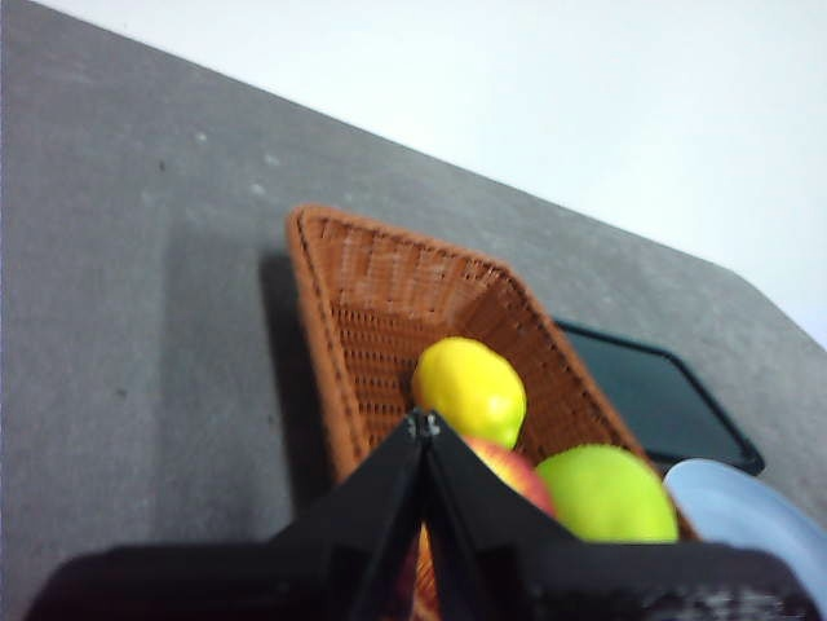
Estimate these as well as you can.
**If you convert top-origin pixel y to y-up coordinates using y' = height - y, which has the smaller y', the green apple at pixel column 606, row 496 or the lemon at pixel column 472, row 390?
1: the lemon 2: the green apple**
2

**Suppose an object were set at the exact midpoint of the green apple at pixel column 606, row 496 and the lemon at pixel column 472, row 390. Would it show up left of the green apple at pixel column 606, row 496 in the image?
1: yes 2: no**
1

**Always grabbing the rightmost remaining item in view, which of the green apple at pixel column 606, row 496 or the lemon at pixel column 472, row 390 gets picked second?
1: the lemon 2: the green apple**
1

